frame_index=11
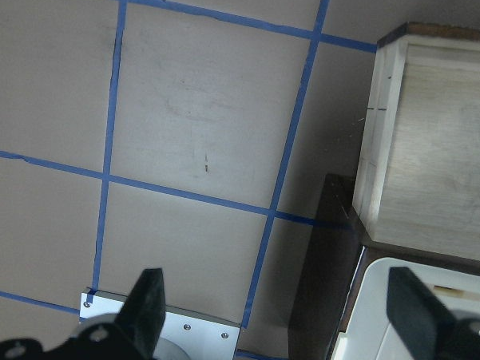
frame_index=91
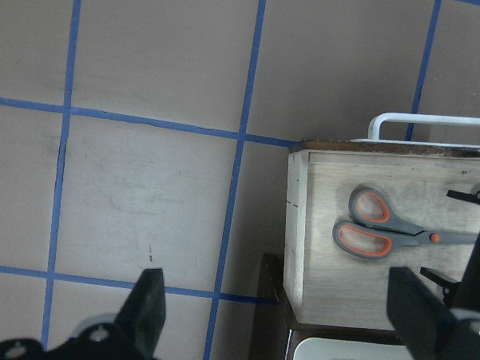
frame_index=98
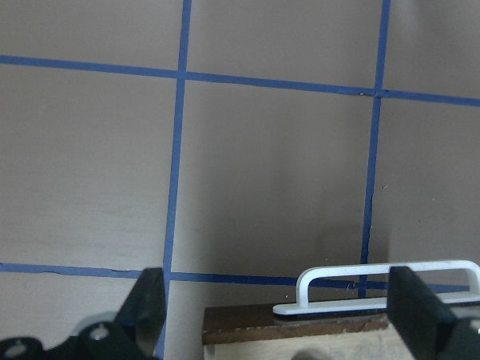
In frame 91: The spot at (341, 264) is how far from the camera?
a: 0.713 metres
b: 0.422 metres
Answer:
b: 0.422 metres
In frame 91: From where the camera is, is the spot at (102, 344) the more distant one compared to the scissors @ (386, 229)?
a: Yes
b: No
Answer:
b: No
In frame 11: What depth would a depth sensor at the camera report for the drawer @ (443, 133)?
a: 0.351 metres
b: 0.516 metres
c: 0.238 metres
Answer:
a: 0.351 metres
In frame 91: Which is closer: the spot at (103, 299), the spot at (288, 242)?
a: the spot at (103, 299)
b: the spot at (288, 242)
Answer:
b: the spot at (288, 242)
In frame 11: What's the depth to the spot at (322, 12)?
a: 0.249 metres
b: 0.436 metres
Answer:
b: 0.436 metres
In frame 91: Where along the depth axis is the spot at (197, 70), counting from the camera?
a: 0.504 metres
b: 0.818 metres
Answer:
a: 0.504 metres
